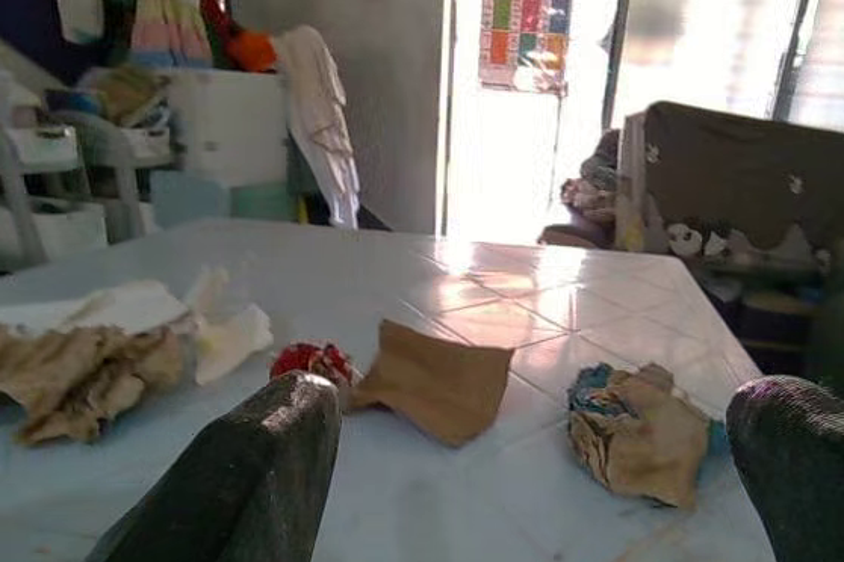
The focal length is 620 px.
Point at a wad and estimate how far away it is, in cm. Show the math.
Position in the image: (645, 431)
Opposite edges: (567, 412), (710, 446)
Size in the image = √((710 - 567)² + (446 - 412)²) = 147 px
Real size ≈ 8.1 cm
Distance from the camera = focal length · real size / size in the image = 620 · 8.1 / 147 = 34.2 cm
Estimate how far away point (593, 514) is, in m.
0.315
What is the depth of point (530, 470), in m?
0.350
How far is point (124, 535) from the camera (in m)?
0.062
